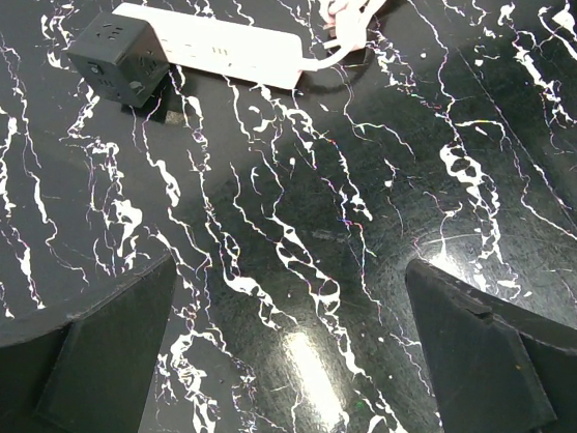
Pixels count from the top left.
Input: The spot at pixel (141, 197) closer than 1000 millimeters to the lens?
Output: Yes
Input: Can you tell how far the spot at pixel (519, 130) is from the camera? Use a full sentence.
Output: From where the picture was taken, the spot at pixel (519, 130) is about 338 millimeters away.
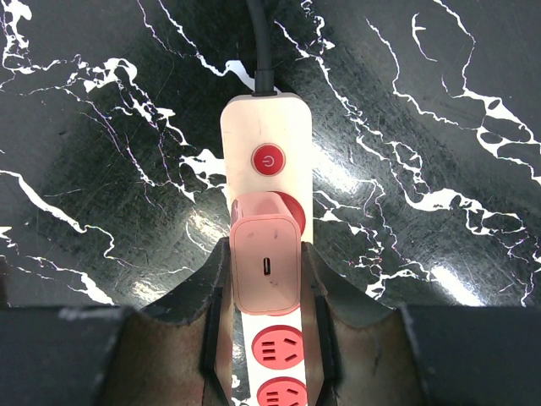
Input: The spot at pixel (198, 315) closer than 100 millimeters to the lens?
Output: Yes
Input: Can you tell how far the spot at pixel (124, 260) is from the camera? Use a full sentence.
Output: From where the picture was taken, the spot at pixel (124, 260) is about 222 millimeters away.
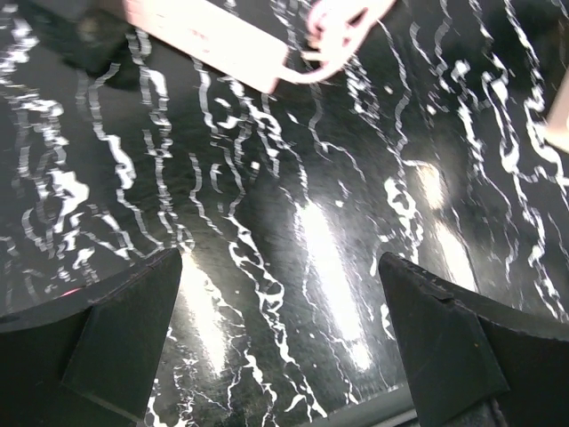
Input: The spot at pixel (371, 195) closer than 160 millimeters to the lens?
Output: No
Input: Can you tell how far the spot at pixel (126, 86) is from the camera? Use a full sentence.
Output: From where the picture was taken, the spot at pixel (126, 86) is about 326 millimeters away.
